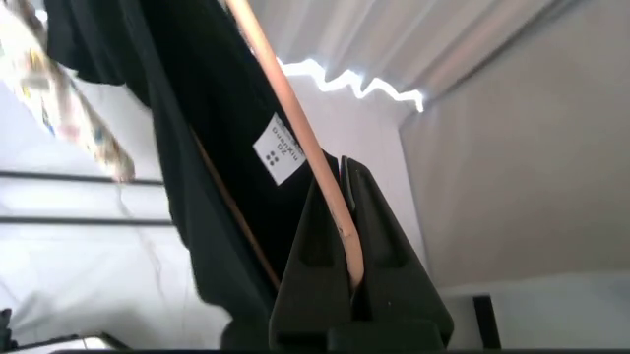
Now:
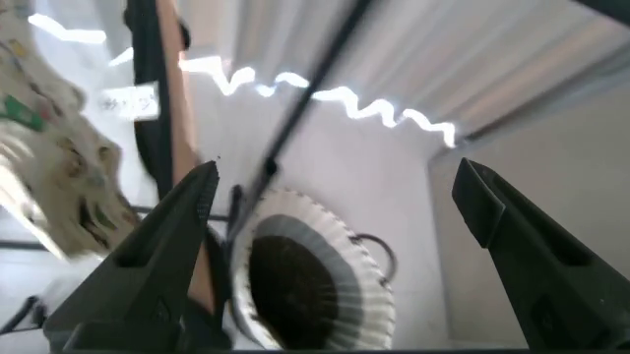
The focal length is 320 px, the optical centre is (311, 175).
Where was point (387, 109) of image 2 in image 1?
[355, 80]
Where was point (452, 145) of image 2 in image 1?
[421, 110]
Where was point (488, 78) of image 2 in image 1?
[445, 37]
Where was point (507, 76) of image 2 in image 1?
[462, 33]
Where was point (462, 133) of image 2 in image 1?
[428, 98]
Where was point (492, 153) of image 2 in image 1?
[457, 108]
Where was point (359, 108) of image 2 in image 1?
[327, 80]
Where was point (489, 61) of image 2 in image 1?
[443, 19]
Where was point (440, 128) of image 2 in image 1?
[410, 97]
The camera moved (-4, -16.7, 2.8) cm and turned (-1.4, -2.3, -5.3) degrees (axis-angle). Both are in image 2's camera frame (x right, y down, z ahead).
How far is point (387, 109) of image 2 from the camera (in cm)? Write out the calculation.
Same point in image 1: (355, 80)
Lens distortion: small
Without the rotation = (355, 80) rotated by (1.4, 2.3, 5.3) degrees = (378, 76)
Parallax in y = 76 - 109 = -33 px
Pixels from centre = 76 - 175 = -99 px
Depth = (focal length * move down - pixels from centre * move ahead) / parallax = (320 * (-16.7) - (-99) * 2.8) / (-33) = (-5344 - (-277.2)) / (-33) = -5066.8 / (-33) = 153.5 cm
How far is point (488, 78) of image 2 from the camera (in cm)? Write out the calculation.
Same point in image 1: (445, 37)
Lens distortion: small
Without the rotation = (445, 37) rotated by (1.4, 2.3, 5.3) degrees = (475, 39)
Parallax in y = 39 - 78 = -39 px
Pixels from centre = 39 - 175 = -136 px
Depth = (focal length * move down - pixels from centre * move ahead) / parallax = (320 * (-16.7) - (-136) * 2.8) / (-39) = (-5344 - (-380.8)) / (-39) = -4963.2 / (-39) = 127.3 cm
